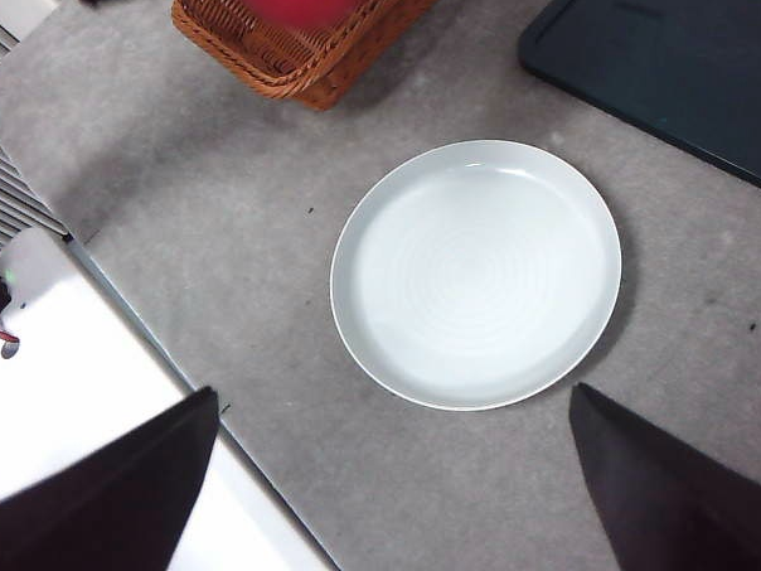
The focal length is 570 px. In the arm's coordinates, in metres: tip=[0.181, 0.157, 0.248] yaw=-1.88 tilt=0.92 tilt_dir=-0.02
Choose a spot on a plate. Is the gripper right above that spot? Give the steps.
Plate: at (476, 275)
Spot straight below the gripper: (534, 508)
Offset right in the picture ≈ -0.021 m
Offset up in the picture ≈ 0.140 m
Picture right, in the arm's axes = (cos(yaw), sin(yaw)) = (cos(-1.88), sin(-1.88)) = (-0.304, -0.953)
Picture up, in the arm's axes = (-sin(yaw), cos(yaw)) = (0.953, -0.304)
Move = offset right × picture right + offset up × picture up = -0.021 × (-0.304, -0.953) + 0.140 × (0.953, -0.304) = (0.140, -0.023) m
Target = tip + move = (0.181, 0.157) + (0.140, -0.023) = (0.321, 0.134) m
Length of the move = √(0.140² + (-0.023)²) = 0.142 m
Lined up (within 0.02 m)? 0.142 ≥ 0.02, so no
